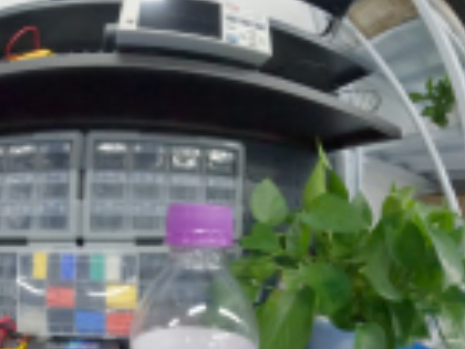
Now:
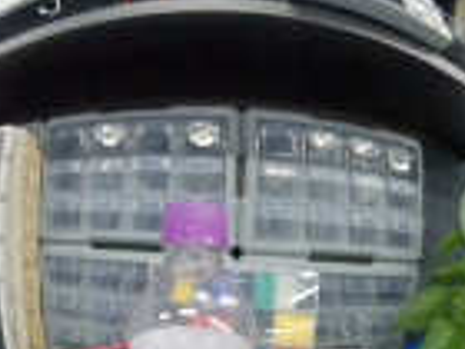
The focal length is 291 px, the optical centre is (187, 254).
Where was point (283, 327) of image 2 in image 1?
[113, 295]
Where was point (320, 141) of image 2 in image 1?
[145, 152]
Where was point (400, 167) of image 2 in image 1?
[219, 166]
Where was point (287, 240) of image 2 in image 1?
[117, 230]
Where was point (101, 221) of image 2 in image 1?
out of view
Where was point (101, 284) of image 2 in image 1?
out of view
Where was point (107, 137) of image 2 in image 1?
out of view
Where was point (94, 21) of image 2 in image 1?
out of view
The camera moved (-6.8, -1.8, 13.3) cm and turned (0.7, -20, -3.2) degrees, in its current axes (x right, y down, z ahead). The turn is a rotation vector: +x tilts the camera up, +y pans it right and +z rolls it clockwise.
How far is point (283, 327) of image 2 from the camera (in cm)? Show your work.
Match in image 1: (113, 295)
Lens distortion: too large to triangulate
Estimated depth ≈ 29.9 cm
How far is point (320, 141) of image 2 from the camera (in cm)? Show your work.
Match in image 1: (145, 152)
Lens distortion: too large to triangulate
Estimated depth ≈ 32.4 cm
